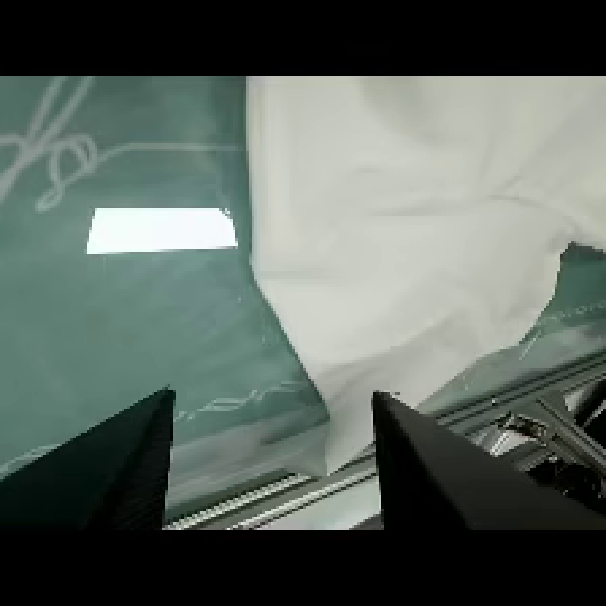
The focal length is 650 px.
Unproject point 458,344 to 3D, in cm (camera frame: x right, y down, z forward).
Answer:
(10.3, 1.8, 38.0)

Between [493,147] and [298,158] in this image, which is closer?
[298,158]

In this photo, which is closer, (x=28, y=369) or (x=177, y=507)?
(x=28, y=369)

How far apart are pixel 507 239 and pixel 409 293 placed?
6.6cm

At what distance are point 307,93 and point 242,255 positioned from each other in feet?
0.19

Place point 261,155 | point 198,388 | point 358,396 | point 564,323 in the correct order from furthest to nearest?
point 564,323 → point 358,396 → point 198,388 → point 261,155

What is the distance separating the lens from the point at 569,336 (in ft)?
1.61

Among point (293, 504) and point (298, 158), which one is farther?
point (293, 504)

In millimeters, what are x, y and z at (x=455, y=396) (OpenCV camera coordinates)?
(116, 56, 435)

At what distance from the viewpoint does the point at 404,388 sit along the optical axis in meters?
0.37

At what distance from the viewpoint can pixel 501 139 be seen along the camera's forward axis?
268mm

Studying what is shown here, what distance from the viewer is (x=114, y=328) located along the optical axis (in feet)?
0.69

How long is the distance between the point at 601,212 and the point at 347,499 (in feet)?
0.78

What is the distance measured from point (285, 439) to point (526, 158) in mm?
176

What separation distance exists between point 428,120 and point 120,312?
12.7 cm

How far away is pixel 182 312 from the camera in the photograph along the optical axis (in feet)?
0.73

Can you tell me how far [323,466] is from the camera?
381 millimetres

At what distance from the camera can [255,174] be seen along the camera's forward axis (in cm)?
19.9

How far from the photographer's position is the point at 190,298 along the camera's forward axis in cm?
22.1

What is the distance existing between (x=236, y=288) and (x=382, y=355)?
0.12m

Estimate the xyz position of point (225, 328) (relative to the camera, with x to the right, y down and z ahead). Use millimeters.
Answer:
(-21, 6, 242)

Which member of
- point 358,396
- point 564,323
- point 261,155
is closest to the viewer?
point 261,155

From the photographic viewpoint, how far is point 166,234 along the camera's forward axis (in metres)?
0.20
